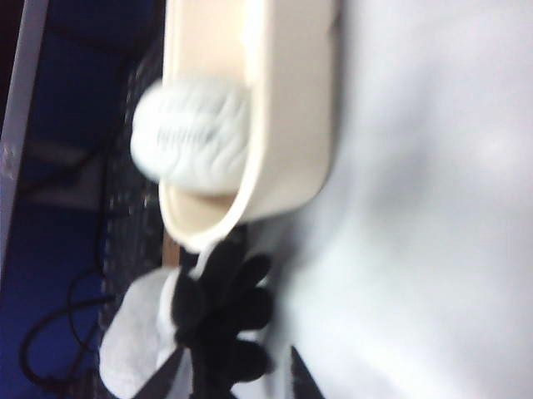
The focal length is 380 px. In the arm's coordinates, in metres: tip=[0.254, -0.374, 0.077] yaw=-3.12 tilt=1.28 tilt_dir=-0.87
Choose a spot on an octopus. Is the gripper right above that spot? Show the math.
Octopus: at (196, 320)
Going straight down, the gripper lands at: (406, 352)
Error right in the picture ~ -0.053 m
Error up in the picture ~ 0.009 m
Picture right, in the arm's axes = (cos(yaw), sin(yaw)) = (cos(-3.12), sin(-3.12)) = (-1.000, -0.022)
Picture up, in the arm's axes = (-sin(yaw), cos(yaw)) = (0.022, -1.000)
Move = error right * picture right + error up * picture up = -0.053 * (-1.000, -0.022) + 0.009 * (0.022, -1.000) = (0.053, -0.008) m
Target = tip + move = (0.254, -0.374) + (0.053, -0.008) = (0.307, -0.382) m
Distance to move = sqrt(0.053**2 + (-0.008)**2) = 0.054 m
Lined up (within 0.02 m)? 0.054 >= 0.02, so no
